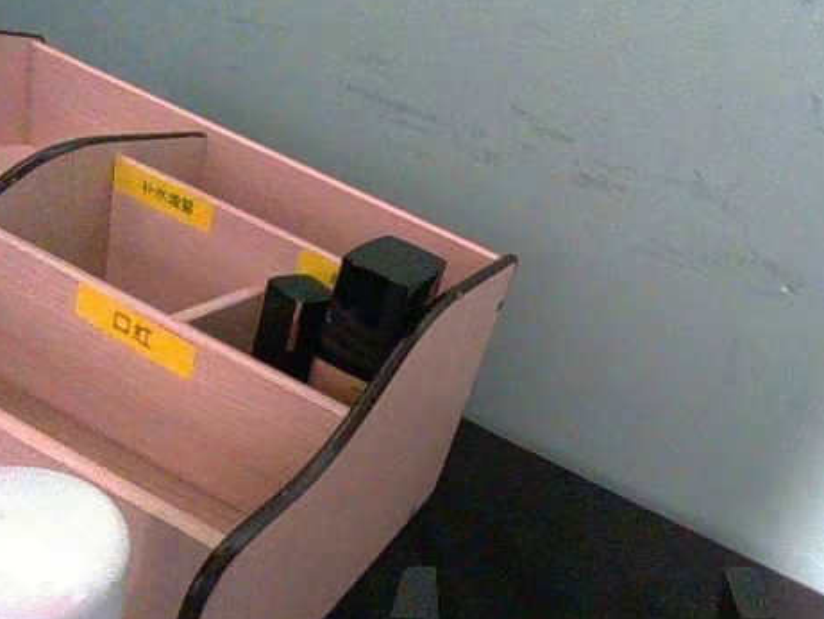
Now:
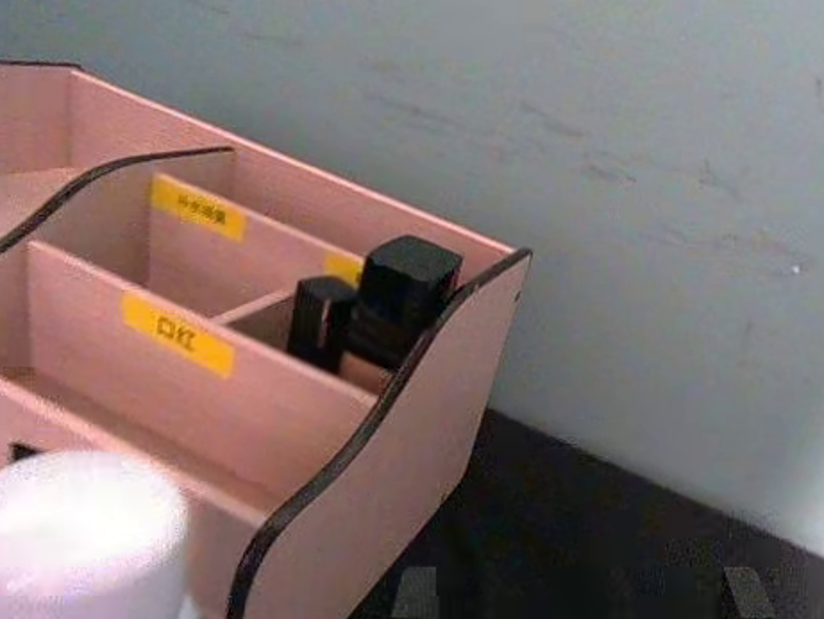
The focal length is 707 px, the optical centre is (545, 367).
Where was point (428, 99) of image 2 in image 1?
[413, 95]
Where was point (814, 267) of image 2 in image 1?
[802, 287]
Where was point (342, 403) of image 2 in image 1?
[311, 412]
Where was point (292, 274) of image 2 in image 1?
[262, 271]
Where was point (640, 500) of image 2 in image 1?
[616, 518]
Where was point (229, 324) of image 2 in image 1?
[191, 322]
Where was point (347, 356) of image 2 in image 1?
[318, 362]
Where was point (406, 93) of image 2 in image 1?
[391, 88]
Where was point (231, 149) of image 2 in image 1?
[203, 135]
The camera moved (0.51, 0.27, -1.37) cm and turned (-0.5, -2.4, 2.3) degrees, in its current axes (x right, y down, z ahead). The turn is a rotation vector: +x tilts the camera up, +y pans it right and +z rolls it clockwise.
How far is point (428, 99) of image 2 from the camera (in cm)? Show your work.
In image 1: (413, 95)
Lens distortion: small
With the camera's turn undone = (413, 95) rotated by (0.5, 2.4, -2.3) degrees = (432, 95)
Shift in x = 432 − 428 = 4 px, too small to triangulate
Depth ≈ 41.6 cm
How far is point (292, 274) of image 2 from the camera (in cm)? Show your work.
In image 1: (262, 271)
Lens distortion: small
With the camera's turn undone = (262, 271) rotated by (0.5, 2.4, -2.3) degrees = (292, 277)
Shift in y = 277 − 274 = 3 px, too small to triangulate
Depth ≈ 30.9 cm
